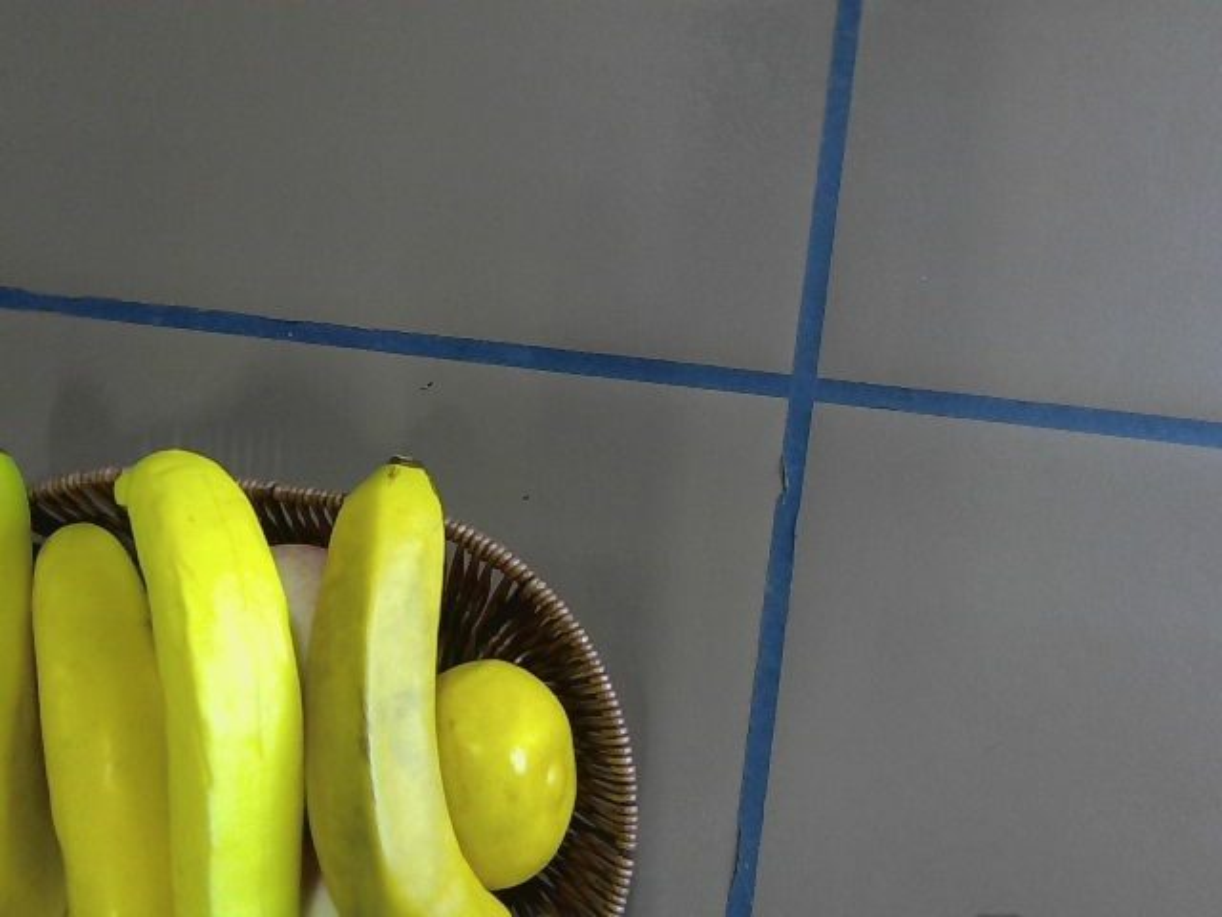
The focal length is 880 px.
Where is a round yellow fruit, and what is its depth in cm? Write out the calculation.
Position in the image: (506, 765)
Edge pixels: (493, 659), (524, 882)
Apparent span = √((524 - 493)² + (882 - 659)²) = 225 px
Actual span ≈ 7.7 cm
Depth = focal length × actual span / apparent span = 880 × 7.7 / 225 = 30.1 cm
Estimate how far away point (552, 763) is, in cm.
30.7
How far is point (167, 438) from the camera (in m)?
0.40
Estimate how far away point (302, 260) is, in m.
0.39
